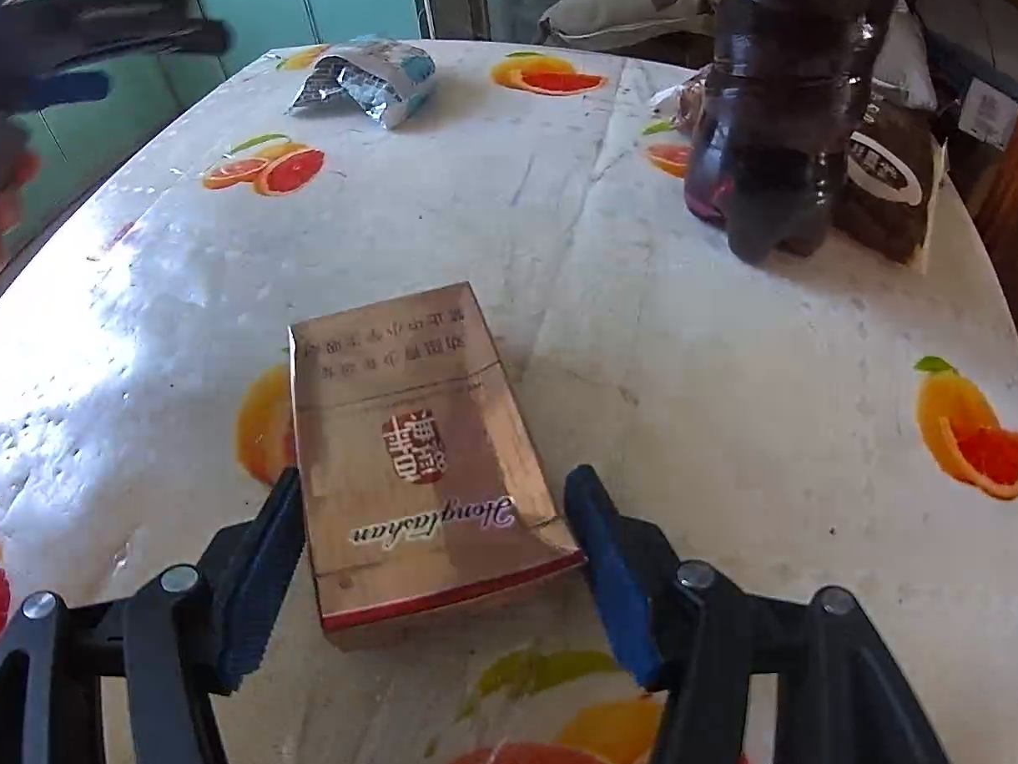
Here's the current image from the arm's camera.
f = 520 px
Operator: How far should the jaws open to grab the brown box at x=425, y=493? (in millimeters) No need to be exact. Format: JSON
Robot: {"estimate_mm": 52}
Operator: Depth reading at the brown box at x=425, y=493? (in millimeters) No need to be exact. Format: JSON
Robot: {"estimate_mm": 106}
